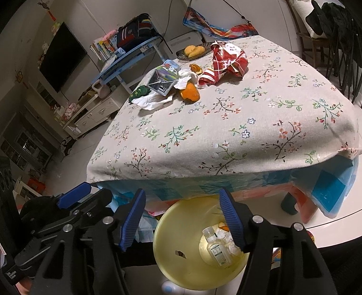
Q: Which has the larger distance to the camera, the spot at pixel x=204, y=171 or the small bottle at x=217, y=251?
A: the small bottle at x=217, y=251
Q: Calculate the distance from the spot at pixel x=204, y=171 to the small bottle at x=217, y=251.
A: 35.3 cm
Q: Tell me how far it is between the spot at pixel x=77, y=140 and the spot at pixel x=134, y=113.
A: 282.4 cm
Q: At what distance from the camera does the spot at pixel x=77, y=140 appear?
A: 237.4 cm
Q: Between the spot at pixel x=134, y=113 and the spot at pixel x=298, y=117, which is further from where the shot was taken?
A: the spot at pixel x=134, y=113
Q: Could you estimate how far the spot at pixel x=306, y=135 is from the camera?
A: 11.6 cm
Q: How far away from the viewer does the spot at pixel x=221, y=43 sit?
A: 24.8 cm
